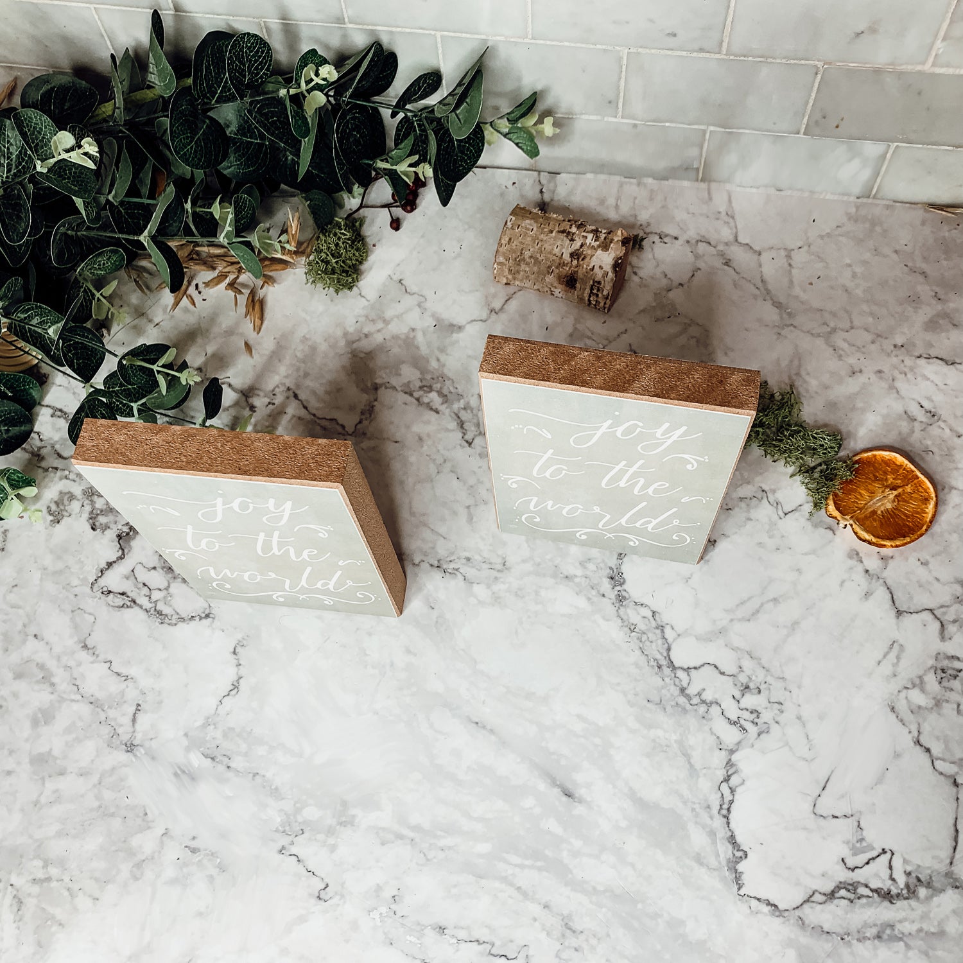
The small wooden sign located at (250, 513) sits fifty-eight centimetres from the camera.
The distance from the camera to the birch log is sixty-eight centimetres.
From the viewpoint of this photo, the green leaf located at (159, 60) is sixty-three centimetres away.
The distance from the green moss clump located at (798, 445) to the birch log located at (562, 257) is sixteen centimetres.
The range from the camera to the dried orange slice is sixty-six centimetres.
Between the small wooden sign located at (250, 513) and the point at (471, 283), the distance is twenty-one centimetres.
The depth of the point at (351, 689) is sixty-seven centimetres.
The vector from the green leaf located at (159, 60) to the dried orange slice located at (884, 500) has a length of forty-four centimetres.
